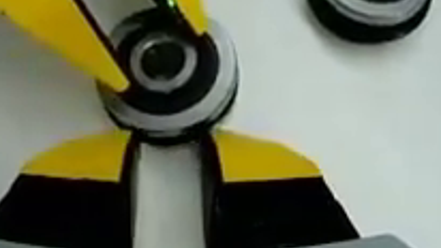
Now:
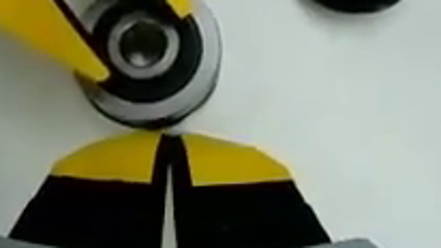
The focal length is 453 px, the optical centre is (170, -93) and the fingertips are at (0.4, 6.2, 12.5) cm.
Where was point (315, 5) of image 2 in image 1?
[333, 37]
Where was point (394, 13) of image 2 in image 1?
[410, 40]
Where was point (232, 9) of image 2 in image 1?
[251, 42]
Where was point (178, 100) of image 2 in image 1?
[194, 113]
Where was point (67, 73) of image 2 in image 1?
[89, 83]
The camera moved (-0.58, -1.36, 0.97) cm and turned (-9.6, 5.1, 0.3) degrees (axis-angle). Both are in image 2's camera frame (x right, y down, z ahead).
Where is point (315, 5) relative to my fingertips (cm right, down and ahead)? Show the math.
Same point in image 1: (333, 37)
Lens distortion: large, but it mostly cancels out here
Without the rotation = (333, 37) rotated by (9.6, -5.1, -0.3) degrees = (285, -45)
Parallax in y = -45 - 5 = -50 px
Pixels from centre = -45 - (-93) = 48 px
Depth = (focal length * move down - pixels from centre * move ahead) / parallax = (453 * (-1.36) - 48 * 0.97) / (-50) = (-616.08 - 46.56) / (-50) = -662.64 / (-50) = 13.3 cm
Right of the camera ~ 4.5 cm
Down from the camera ~ 3.0 cm
Offset = (right, down, depth) - fingertips = (4.5, 3.0, 13.3) - (0.4, 6.2, 12.5) = (4.1, -3.2, 0.8) cm
Is that point where the fingertips would close? no
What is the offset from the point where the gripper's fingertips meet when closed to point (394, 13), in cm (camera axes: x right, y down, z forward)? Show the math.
Same point in image 1: (410, 40)
Lens distortion: too large to triangulate
Depth ~ 13.5 cm
Right of the camera ~ 7.5 cm
Down from the camera ~ 3.5 cm
Offset = (right, down, depth) - fingertips = (7.5, 3.5, 13.5) - (0.4, 6.2, 12.5) = (7.1, -2.7, 1.0) cm
Is that point where the fingertips would close? no
